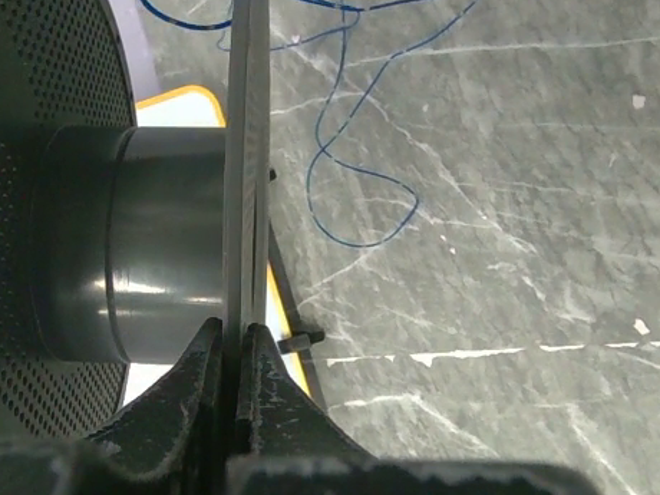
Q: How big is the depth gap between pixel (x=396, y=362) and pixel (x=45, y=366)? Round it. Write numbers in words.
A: thirty-two centimetres
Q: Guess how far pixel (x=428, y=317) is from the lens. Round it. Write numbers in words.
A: forty-five centimetres
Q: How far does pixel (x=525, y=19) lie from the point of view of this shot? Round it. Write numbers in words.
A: thirty-four centimetres
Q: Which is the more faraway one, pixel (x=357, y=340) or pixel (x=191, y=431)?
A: pixel (x=357, y=340)
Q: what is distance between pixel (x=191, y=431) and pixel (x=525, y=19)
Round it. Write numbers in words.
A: thirty-two centimetres
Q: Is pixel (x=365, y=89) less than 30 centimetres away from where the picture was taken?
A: no
